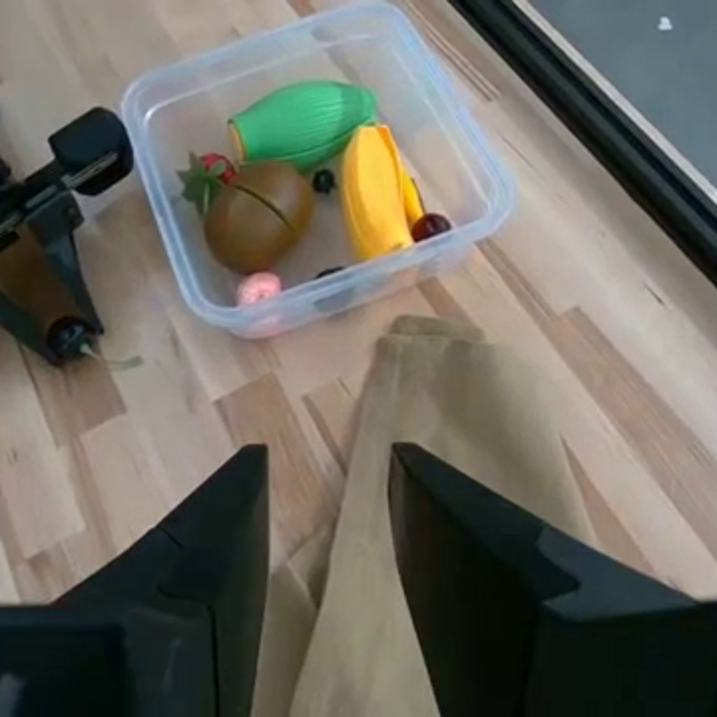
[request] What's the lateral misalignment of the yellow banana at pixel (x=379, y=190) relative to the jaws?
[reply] right by 4.6 centimeters
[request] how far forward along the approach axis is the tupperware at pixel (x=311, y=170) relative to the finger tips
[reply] approx. 31.2 centimeters
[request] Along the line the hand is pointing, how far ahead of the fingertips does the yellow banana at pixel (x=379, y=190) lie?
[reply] approx. 27.0 centimeters
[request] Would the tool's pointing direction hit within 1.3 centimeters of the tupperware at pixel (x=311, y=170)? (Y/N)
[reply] N
